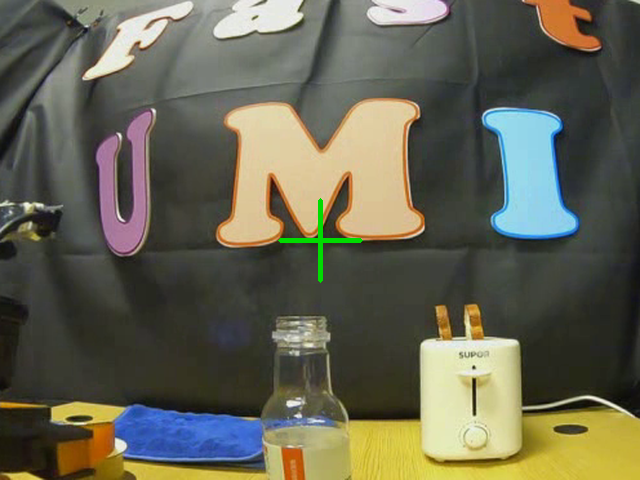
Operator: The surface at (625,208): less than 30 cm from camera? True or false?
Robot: False.
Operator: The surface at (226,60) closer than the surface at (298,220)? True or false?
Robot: False.
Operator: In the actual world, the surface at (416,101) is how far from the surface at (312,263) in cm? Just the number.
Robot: 42.0
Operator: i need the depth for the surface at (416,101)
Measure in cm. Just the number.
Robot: 78.0
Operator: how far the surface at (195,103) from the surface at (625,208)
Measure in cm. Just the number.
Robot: 93.2
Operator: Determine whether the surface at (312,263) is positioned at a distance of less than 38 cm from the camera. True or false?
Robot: False.
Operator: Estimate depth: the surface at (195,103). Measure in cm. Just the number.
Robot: 86.8
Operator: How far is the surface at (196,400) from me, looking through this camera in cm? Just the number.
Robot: 75.9
